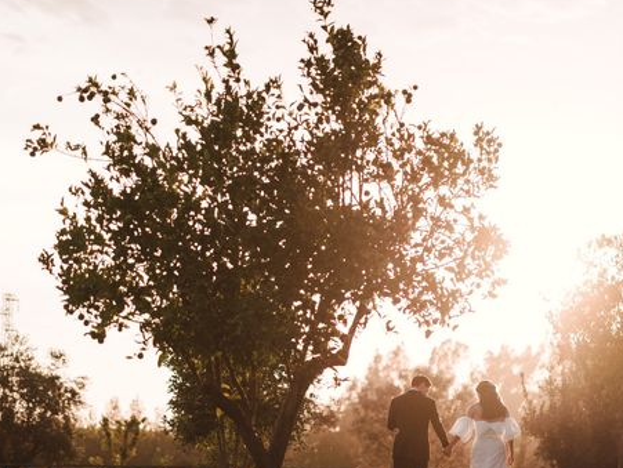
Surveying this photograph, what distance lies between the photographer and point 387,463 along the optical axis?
76.5 m

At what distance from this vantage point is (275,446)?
20.2 meters

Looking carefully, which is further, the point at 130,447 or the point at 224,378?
the point at 130,447

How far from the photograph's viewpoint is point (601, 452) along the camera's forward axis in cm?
4800

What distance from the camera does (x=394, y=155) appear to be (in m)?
20.0

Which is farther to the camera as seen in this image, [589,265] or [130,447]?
[130,447]

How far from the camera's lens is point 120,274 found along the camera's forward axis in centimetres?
1862

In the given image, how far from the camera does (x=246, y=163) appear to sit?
1926 cm

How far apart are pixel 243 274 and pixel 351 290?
6.10 ft

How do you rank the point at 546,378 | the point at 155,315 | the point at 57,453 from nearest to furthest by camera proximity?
the point at 155,315 < the point at 546,378 < the point at 57,453

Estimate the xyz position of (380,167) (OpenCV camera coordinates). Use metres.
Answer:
(1.25, -1.20, 19.92)

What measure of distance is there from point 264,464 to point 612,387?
97.2ft

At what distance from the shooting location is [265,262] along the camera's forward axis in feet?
61.1

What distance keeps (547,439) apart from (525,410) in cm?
216

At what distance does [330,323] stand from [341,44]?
4953 millimetres

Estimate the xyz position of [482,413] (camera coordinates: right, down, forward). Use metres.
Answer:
(3.04, 3.19, 19.48)

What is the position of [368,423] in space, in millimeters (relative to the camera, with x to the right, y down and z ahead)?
(3887, 12990, 75142)

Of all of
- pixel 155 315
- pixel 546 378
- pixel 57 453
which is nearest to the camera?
pixel 155 315

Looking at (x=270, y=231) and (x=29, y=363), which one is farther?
(x=29, y=363)

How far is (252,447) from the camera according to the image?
20.2 metres

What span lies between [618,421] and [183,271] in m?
32.6

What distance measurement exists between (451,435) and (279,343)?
3.58 m

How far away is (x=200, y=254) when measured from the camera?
61.5ft
